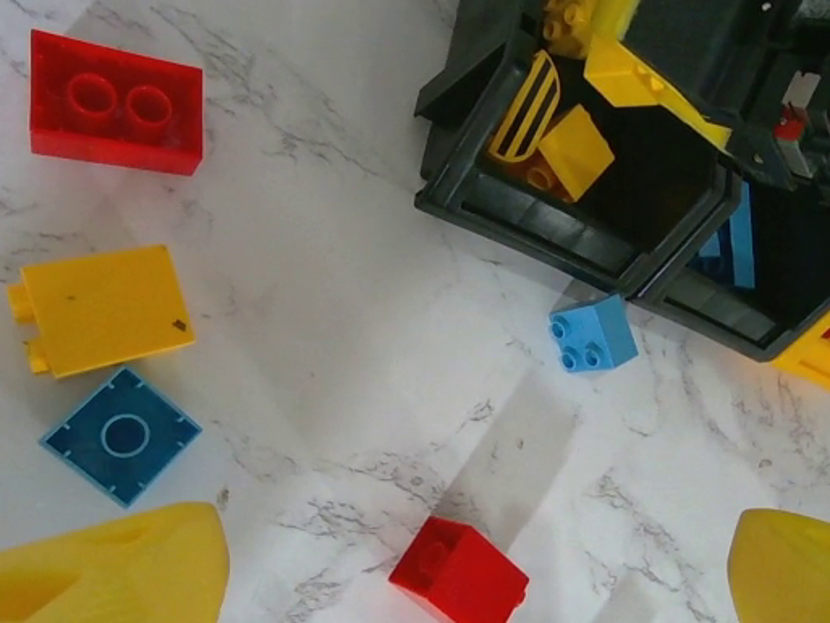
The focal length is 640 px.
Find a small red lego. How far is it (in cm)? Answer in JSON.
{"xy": [458, 578], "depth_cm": 23.8}
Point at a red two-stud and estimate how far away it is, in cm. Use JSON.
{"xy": [115, 102], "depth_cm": 19.8}
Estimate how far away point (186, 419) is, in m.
0.199
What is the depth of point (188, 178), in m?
0.228
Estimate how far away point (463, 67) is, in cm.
25.0
